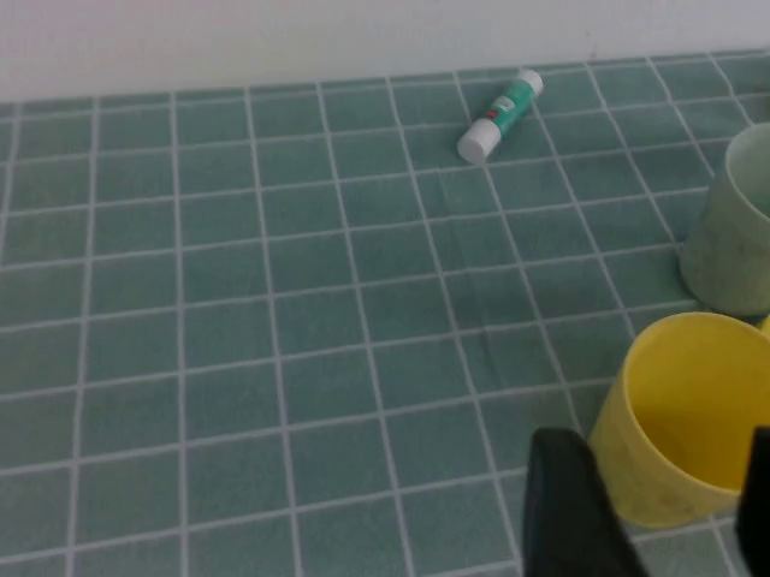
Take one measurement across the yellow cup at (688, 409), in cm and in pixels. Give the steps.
True size ≈ 10.3 cm
Edges: (639, 524), (728, 317)
Size in the image = √((728 − 639)² + (524 − 317)²) = 225 px
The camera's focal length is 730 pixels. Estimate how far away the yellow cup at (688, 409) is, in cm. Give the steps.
Distance = focal length × true size / size in the image = 730 × 10.3 / 225 = 33.4 cm
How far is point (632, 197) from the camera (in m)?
0.467
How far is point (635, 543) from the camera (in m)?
0.339
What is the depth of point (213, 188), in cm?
44.9
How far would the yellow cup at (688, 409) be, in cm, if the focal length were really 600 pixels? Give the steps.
Distance = focal length × true size / size in the image = 600 × 10.3 / 225 = 27.5 cm
